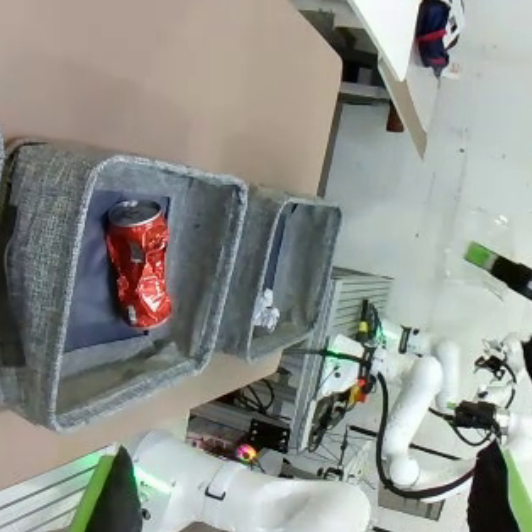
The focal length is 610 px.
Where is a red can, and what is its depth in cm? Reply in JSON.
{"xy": [138, 234], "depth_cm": 55.3}
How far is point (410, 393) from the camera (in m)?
1.971
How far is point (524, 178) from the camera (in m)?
3.370
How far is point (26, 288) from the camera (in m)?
0.422
